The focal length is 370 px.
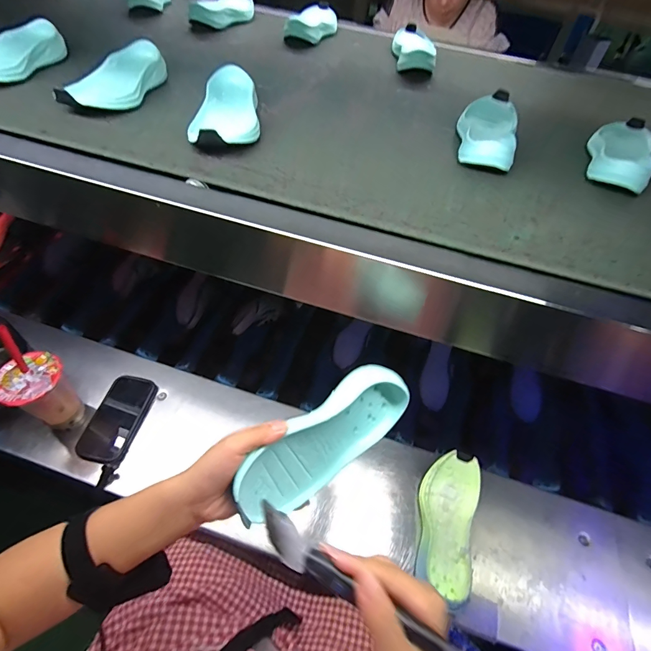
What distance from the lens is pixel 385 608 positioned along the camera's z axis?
0.242 metres

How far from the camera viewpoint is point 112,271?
91.5 cm

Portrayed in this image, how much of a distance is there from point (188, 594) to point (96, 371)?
0.436 meters

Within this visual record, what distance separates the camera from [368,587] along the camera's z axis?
24.9cm

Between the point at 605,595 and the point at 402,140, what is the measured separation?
75.6cm

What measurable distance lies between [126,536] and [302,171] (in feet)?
1.383

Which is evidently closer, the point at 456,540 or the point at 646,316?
the point at 646,316

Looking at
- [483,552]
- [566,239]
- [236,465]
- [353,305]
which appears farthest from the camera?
[483,552]

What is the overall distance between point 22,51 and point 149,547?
2.326ft

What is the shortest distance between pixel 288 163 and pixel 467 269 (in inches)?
10.21

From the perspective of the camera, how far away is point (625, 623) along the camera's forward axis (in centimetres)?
55.6

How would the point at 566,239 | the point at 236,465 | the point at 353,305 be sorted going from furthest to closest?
the point at 353,305 → the point at 566,239 → the point at 236,465

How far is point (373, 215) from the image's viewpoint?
0.423 meters

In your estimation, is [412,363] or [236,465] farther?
[412,363]

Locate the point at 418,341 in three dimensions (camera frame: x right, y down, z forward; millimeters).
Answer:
(221, 38, 884)

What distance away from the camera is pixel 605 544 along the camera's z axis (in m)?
0.614

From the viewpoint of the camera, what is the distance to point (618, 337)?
765mm

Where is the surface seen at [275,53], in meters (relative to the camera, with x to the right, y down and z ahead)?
(-0.099, -0.536, 0.731)

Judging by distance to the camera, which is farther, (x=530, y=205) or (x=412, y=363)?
(x=412, y=363)

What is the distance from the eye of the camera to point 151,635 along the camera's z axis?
47.2cm

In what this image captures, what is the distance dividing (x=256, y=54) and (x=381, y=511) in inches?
34.26

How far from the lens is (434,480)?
626 millimetres

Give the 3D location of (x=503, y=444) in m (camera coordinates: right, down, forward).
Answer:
(0.367, 0.245, 0.764)
